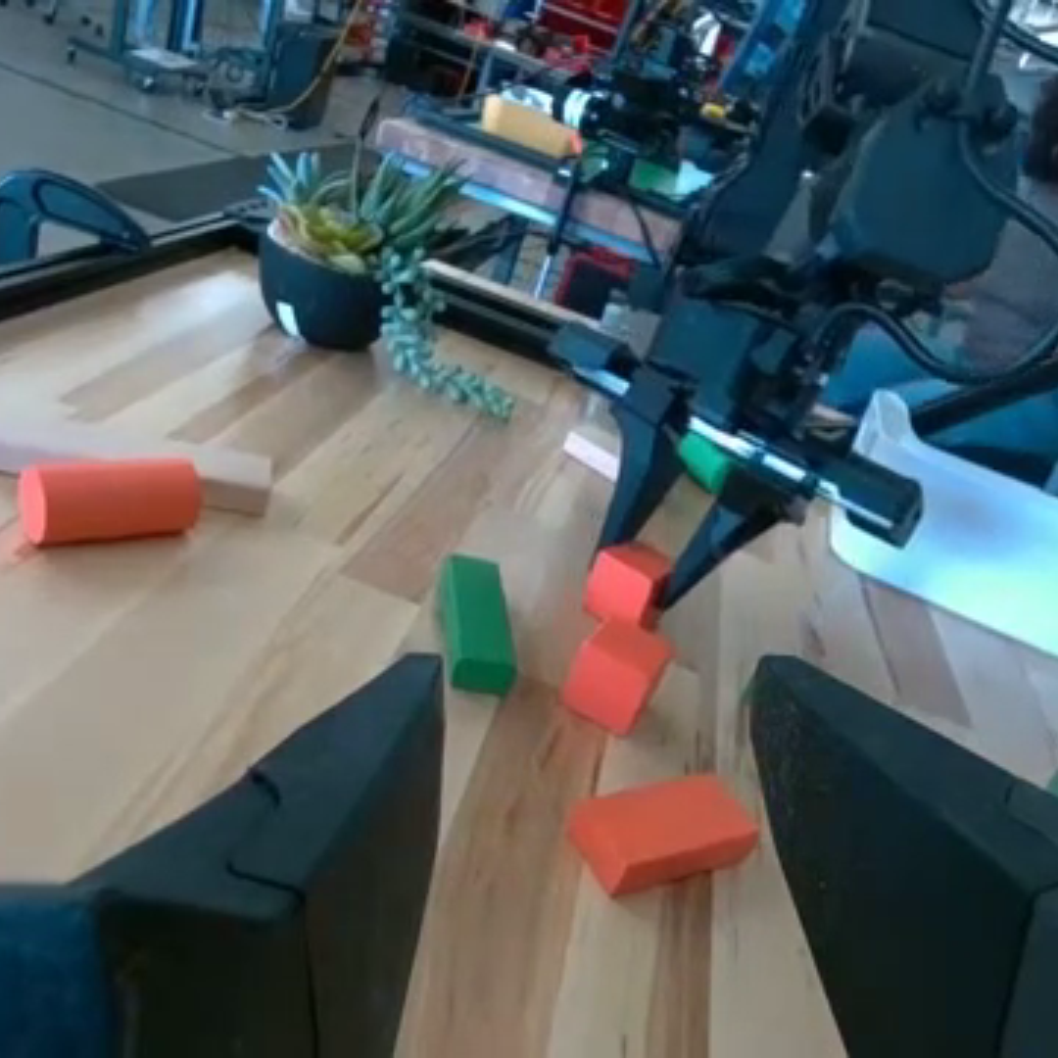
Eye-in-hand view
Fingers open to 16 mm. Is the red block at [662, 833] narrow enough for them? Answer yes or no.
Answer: No.
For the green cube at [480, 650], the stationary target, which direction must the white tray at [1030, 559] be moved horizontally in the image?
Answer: left
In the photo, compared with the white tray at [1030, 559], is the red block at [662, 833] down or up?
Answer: down
